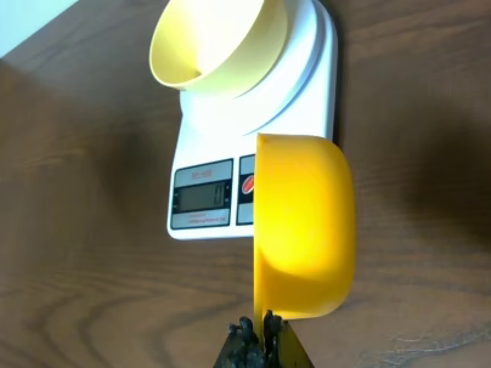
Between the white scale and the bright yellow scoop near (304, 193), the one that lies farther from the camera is the white scale.
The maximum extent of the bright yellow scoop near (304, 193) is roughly 5 centimetres.
